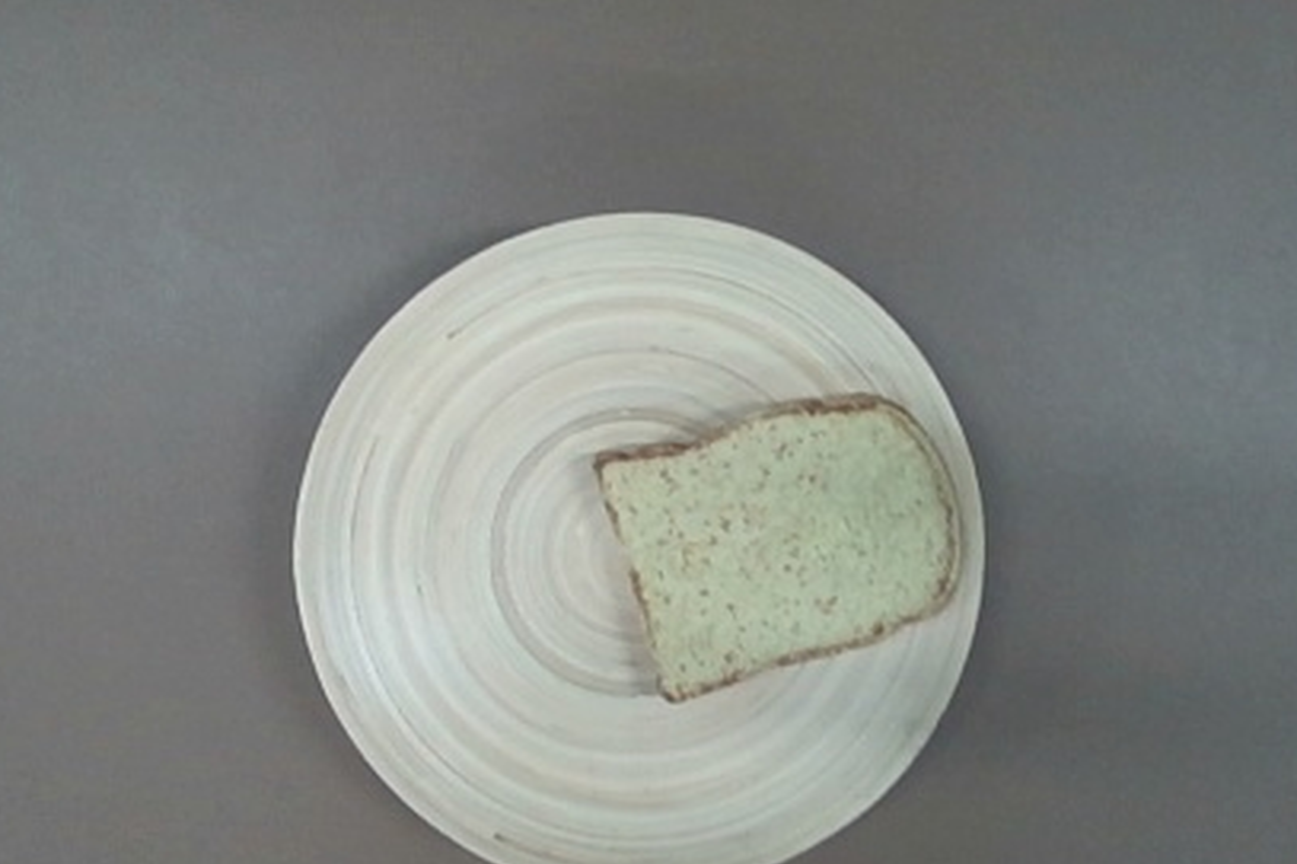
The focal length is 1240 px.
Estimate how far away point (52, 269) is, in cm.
56.6
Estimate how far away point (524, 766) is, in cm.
57.6
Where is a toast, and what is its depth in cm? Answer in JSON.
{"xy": [791, 537], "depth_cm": 53.9}
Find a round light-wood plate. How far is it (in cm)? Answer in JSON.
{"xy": [450, 546], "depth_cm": 56.8}
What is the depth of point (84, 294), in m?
0.57
